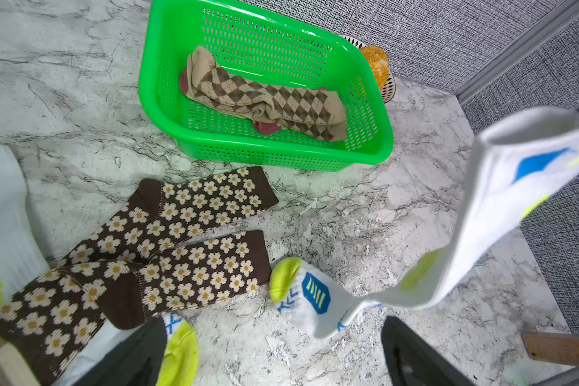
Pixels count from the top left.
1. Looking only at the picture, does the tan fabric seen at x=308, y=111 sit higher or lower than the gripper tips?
Higher
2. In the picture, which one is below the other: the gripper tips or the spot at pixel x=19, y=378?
The spot at pixel x=19, y=378
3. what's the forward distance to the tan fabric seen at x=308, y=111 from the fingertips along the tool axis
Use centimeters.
38 cm
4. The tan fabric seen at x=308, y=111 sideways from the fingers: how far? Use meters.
Right: 0.07 m
